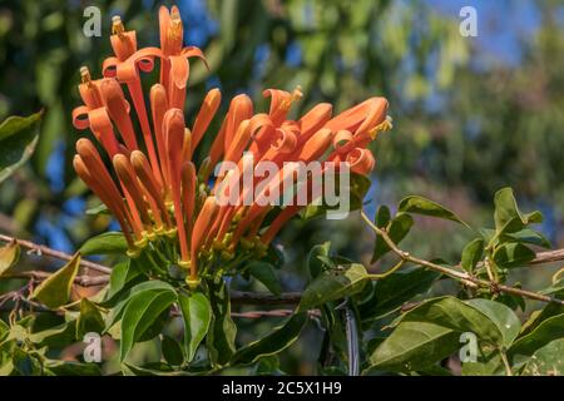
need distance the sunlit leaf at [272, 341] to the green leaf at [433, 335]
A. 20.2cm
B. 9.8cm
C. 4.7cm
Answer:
B
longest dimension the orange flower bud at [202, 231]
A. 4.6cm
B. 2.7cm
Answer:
A
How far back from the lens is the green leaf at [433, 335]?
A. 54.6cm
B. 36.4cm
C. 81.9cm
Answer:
C
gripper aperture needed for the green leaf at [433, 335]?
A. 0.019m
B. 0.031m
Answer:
B
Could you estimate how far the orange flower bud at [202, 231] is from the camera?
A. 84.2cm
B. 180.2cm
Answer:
A
